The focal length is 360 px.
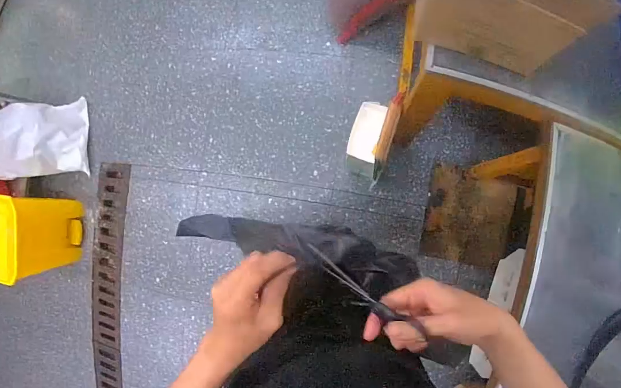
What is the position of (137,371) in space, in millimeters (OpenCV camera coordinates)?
(-912, 906, 1527)

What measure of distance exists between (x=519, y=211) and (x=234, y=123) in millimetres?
1279

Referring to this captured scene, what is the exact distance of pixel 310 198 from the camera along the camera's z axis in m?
1.48

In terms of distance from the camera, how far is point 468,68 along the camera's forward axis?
2.040 feet

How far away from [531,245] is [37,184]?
6.710ft

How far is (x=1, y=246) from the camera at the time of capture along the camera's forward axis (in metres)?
1.03

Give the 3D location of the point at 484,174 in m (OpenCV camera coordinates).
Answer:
(0.728, -0.102, 1.358)

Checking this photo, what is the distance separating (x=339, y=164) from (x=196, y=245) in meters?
0.74

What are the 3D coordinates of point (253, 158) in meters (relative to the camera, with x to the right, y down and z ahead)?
(-0.244, -0.155, 1.505)

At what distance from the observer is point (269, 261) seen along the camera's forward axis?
32.8cm

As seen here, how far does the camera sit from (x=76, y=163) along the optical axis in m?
1.52

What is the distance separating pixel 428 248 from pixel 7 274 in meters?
1.82

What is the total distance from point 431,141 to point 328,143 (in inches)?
17.13

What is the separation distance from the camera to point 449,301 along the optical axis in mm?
329

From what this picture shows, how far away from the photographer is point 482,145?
4.529ft

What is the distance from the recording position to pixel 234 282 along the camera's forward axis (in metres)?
0.32

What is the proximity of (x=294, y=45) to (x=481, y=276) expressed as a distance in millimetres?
1288

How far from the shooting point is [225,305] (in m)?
0.32
